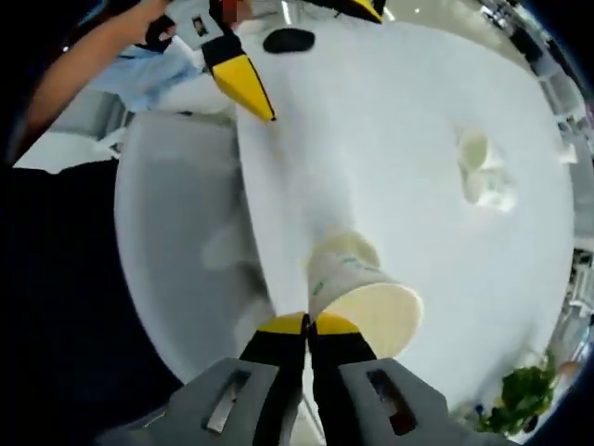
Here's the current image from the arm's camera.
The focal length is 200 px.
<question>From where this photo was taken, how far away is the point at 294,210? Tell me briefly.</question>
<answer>From the lens, the point at 294,210 is about 10.8 inches away.</answer>
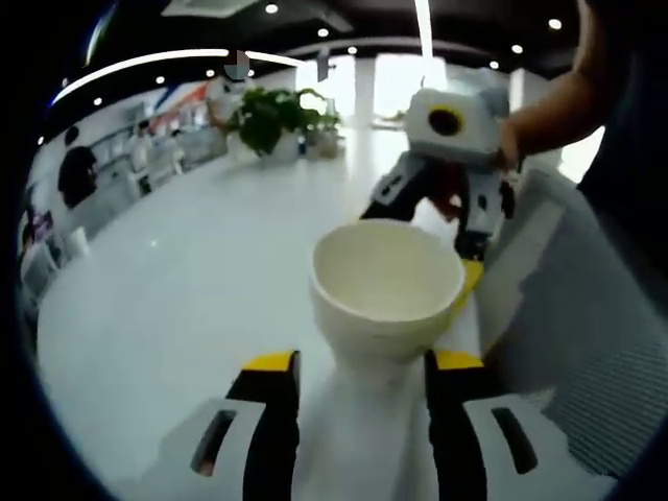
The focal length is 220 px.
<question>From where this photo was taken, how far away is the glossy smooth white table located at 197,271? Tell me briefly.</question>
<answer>From the lens, the glossy smooth white table located at 197,271 is about 10.2 inches away.</answer>
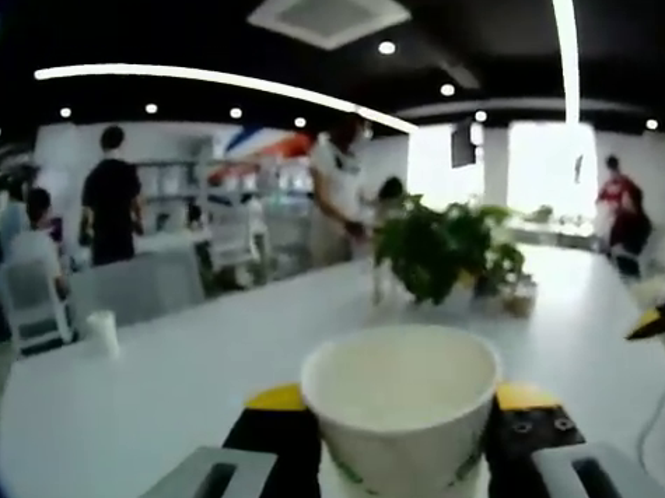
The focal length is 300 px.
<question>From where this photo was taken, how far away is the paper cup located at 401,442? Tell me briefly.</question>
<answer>From the lens, the paper cup located at 401,442 is about 2.5 inches away.</answer>
